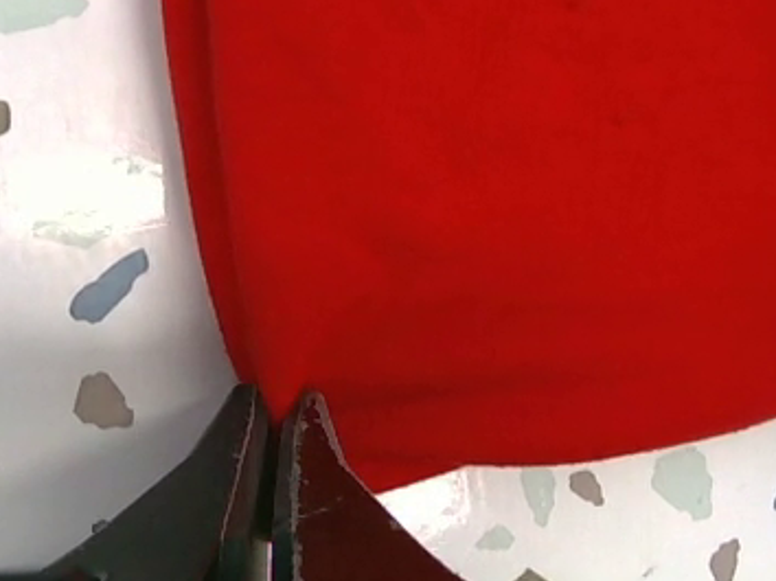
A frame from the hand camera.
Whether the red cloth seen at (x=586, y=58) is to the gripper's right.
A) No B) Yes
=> B)
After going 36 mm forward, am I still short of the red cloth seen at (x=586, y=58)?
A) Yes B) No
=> A)
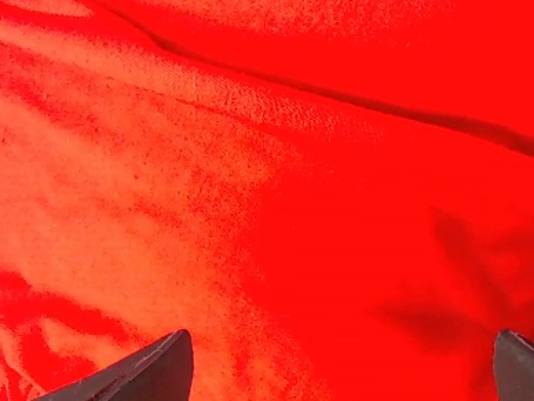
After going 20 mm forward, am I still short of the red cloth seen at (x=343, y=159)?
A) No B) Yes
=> B)
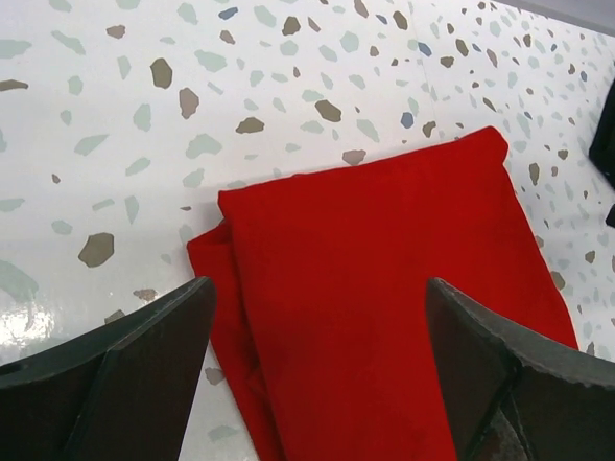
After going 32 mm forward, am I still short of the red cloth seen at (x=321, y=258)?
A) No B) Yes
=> B)
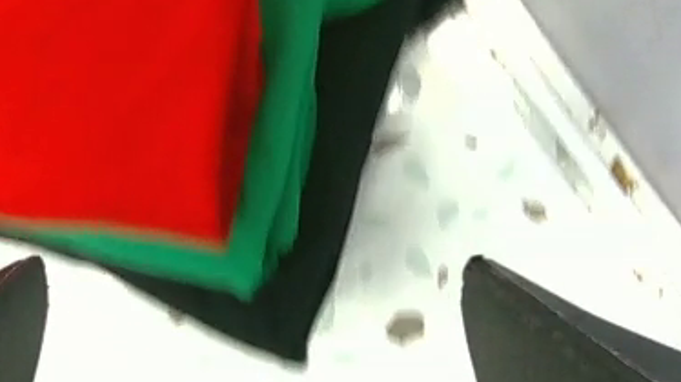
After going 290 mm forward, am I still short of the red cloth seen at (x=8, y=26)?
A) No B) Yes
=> A)
